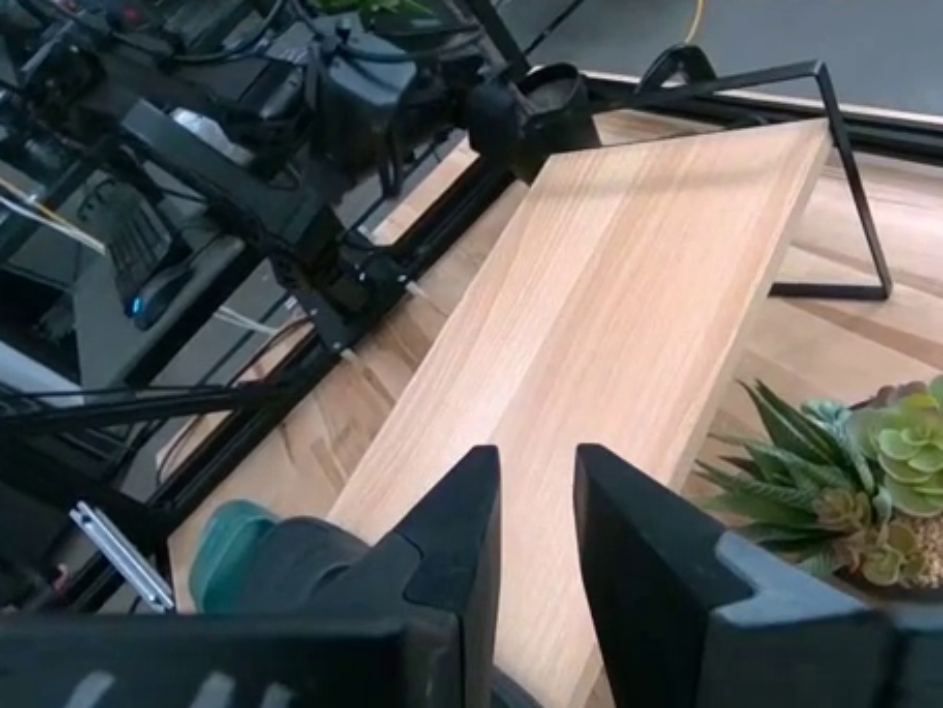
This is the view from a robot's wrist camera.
| the plank @ (580, 355) camera range | 36cm |
| required lateral move for the succulent @ (933, 427) | Right |
| the succulent @ (933, 427) distance from lens | 30cm |
| the plank @ (580, 355) horizontal side vs hand | Right |
